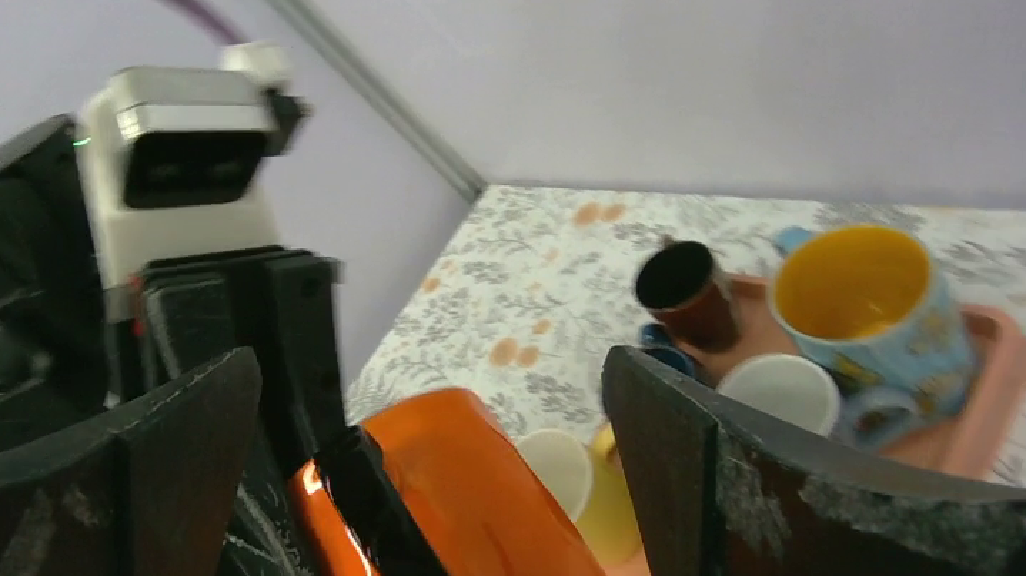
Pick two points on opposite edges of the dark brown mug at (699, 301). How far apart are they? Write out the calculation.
Actual size ≈ 9.3 cm
Opposite edges: (653, 255), (737, 339)
Size in the image = √((737 - 653)² + (339 - 255)²) = 119 px
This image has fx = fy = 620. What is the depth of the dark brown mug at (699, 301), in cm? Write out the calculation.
Depth = focal length × actual size / size in the image = 620 × 9.3 / 119 = 48.5 cm
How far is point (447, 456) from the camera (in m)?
0.185
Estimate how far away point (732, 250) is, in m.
0.585
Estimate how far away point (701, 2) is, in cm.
45.1
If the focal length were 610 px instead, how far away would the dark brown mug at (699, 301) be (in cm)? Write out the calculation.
Depth = focal length × actual size / size in the image = 610 × 9.3 / 119 = 47.7 cm
